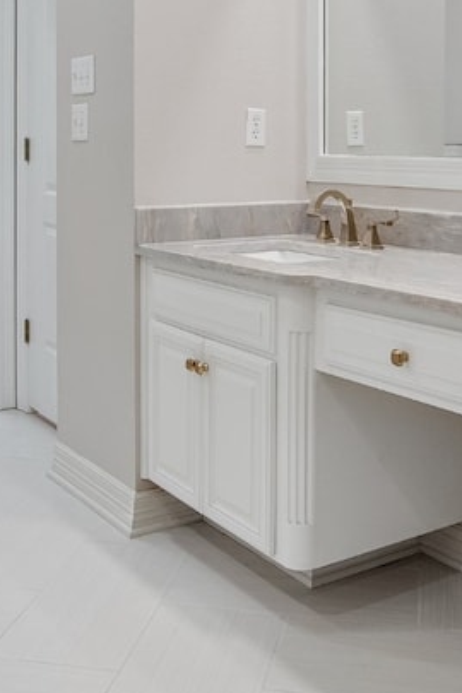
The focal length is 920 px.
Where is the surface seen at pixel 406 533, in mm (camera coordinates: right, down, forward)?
(432, 444, 2364)

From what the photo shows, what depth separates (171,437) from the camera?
2.61m

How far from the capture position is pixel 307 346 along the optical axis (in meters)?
2.13

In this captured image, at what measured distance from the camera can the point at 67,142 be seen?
117 inches

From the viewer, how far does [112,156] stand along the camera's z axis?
271 centimetres

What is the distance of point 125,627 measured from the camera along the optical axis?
228cm

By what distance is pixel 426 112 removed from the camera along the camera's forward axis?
2512 millimetres

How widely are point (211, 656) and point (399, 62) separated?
164cm

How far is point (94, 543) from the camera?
274cm

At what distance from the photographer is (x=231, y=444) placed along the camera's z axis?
2366 millimetres

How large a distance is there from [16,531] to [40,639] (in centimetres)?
63

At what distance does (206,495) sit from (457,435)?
2.18 feet

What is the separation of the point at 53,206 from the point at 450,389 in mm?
2242

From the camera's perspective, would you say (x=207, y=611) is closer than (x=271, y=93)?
Yes

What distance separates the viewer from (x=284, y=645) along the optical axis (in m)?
2.19

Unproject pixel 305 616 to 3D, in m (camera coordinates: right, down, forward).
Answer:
(0.18, 0.62, 2.31)

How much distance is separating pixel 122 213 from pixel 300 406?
0.88 metres

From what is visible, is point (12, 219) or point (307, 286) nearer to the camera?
point (307, 286)

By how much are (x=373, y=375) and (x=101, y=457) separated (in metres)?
1.24

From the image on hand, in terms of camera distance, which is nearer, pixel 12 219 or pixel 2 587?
pixel 2 587

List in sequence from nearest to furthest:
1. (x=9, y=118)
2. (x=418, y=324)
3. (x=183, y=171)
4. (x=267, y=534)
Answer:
(x=418, y=324) < (x=267, y=534) < (x=183, y=171) < (x=9, y=118)

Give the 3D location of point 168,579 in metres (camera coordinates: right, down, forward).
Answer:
(-0.16, 0.58, 2.52)

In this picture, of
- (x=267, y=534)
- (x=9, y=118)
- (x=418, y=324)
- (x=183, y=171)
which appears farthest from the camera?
(x=9, y=118)
